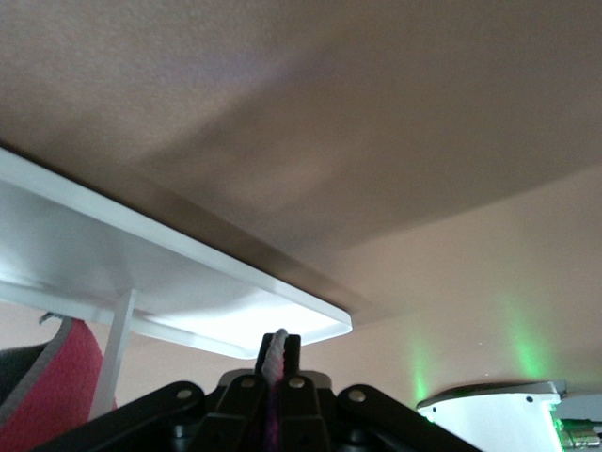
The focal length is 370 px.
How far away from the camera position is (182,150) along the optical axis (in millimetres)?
118

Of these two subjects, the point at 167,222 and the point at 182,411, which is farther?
the point at 167,222

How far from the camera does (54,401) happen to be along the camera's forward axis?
147 mm

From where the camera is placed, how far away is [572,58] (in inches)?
3.74

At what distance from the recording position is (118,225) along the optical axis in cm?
13.8

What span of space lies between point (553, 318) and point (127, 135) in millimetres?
294

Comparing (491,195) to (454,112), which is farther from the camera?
(491,195)

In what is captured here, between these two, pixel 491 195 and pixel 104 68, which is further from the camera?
pixel 491 195

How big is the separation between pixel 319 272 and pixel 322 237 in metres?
0.033

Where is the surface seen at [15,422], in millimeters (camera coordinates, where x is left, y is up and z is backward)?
(102, -68, -128)

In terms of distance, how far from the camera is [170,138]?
4.48 inches

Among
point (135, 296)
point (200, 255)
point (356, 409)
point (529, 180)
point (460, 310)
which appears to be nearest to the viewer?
point (356, 409)

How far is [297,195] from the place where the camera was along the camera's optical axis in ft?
0.454

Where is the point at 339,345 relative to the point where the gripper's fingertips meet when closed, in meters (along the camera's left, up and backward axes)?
(-0.039, -0.033, -0.136)

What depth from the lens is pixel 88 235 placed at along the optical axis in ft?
0.495

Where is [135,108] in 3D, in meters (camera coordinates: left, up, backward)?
(0.048, 0.035, -0.104)

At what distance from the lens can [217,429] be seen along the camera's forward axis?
9.0 centimetres

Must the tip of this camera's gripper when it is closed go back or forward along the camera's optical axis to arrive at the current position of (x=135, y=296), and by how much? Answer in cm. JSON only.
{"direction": "forward", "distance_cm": 3.3}

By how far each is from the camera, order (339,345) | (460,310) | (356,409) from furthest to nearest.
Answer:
(339,345)
(460,310)
(356,409)

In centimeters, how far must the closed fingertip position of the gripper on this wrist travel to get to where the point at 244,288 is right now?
4.9

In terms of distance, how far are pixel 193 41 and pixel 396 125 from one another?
0.203 ft

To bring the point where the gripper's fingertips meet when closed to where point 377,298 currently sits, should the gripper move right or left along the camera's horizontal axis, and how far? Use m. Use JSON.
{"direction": "right", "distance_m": 0.055}

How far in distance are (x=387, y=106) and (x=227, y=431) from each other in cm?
9.7

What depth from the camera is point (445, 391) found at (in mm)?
491

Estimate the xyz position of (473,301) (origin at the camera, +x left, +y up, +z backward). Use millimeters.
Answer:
(-108, -46, -230)

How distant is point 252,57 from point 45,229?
115mm

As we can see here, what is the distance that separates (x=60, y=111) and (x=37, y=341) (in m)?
0.237
